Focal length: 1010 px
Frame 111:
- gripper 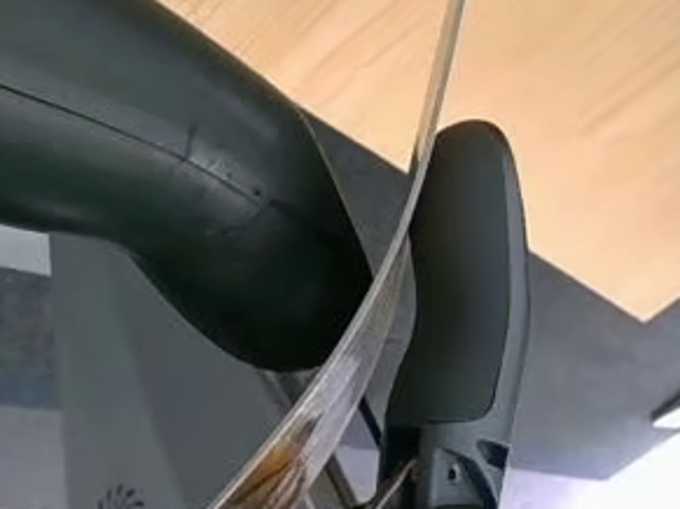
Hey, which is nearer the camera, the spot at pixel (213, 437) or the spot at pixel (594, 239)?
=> the spot at pixel (594, 239)
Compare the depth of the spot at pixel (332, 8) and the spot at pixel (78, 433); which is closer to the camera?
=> the spot at pixel (332, 8)
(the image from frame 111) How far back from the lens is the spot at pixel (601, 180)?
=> 43.4 centimeters
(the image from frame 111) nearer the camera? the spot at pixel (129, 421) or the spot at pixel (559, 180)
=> the spot at pixel (559, 180)
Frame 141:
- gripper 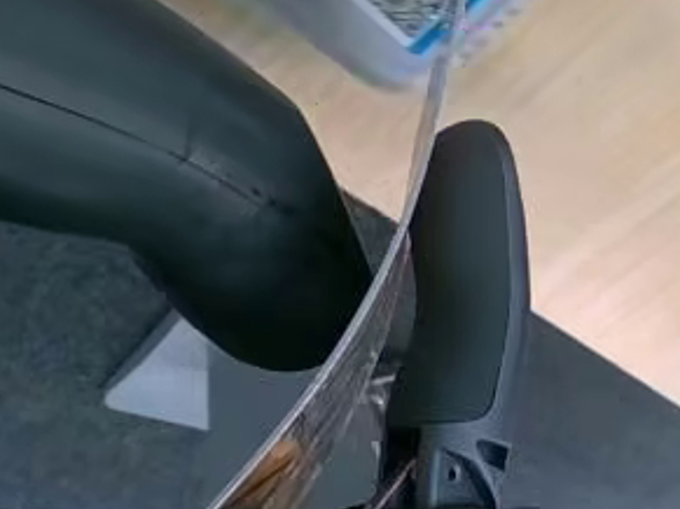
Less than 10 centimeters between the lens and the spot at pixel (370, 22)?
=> no
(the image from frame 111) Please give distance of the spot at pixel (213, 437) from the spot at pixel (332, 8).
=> 87.6 centimeters
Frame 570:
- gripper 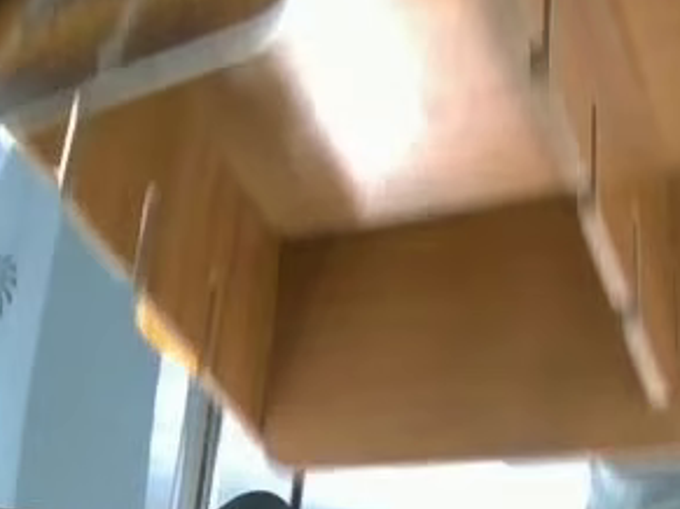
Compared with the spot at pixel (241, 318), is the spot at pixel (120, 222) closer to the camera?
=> yes
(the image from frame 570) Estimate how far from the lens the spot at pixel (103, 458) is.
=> 114.7 centimeters
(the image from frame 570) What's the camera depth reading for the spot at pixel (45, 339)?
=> 112.7 centimeters
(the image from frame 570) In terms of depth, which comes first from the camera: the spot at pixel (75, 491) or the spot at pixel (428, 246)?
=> the spot at pixel (428, 246)
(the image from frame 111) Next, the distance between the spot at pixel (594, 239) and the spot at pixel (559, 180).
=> 6.8 centimeters
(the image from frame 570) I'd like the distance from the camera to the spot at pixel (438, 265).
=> 22.7 centimeters
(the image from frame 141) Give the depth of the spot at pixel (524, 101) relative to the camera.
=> 23.1 centimeters
